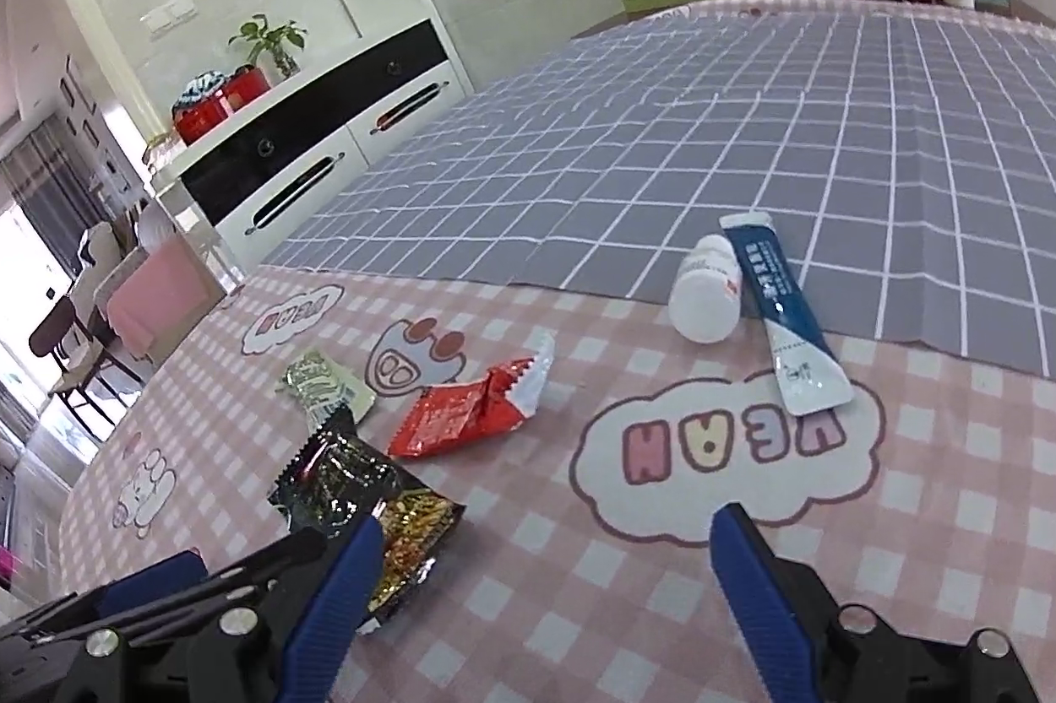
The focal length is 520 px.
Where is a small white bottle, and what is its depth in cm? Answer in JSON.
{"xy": [705, 291], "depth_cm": 16.4}
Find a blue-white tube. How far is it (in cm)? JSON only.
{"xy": [785, 321], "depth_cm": 16.1}
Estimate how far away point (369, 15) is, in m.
1.326
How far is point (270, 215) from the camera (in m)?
1.050
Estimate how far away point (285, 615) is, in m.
0.073
